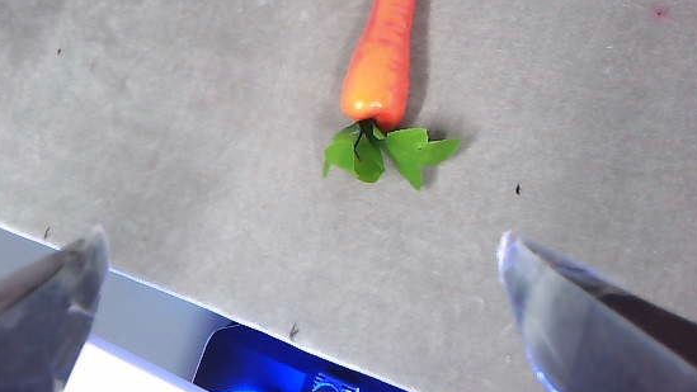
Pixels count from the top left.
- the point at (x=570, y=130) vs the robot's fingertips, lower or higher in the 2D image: Higher
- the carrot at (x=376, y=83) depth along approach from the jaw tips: 8.7in
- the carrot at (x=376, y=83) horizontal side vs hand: Right
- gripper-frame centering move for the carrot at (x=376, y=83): 1.7in to the right, 0.9in down
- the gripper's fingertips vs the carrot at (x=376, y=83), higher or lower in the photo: Lower
